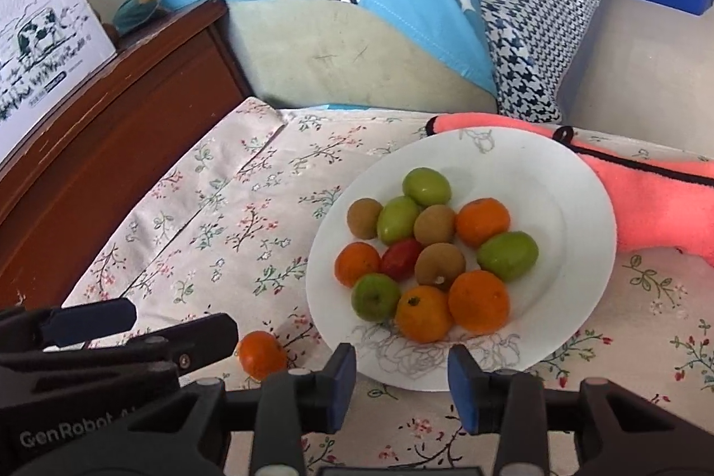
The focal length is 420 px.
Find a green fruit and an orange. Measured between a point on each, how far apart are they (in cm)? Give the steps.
Green fruit: pixel (508, 254), depth ≈ 22.6 cm
Orange: pixel (477, 297), depth ≈ 21.4 cm
Offset across the image ≈ 3.0 cm
Depth offset = 22.6 - 21.4 = 1.2 cm
Distance = sqrt(offset across the image^2 + depth offset^2) = sqrt(3.0^2 + 1.2^2) = 3.2 cm
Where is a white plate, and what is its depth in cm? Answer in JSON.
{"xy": [554, 199], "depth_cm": 26.1}
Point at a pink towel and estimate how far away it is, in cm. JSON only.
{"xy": [700, 209], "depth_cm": 19.6}
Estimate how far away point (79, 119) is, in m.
0.306
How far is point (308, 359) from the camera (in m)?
0.255
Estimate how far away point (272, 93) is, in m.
0.508
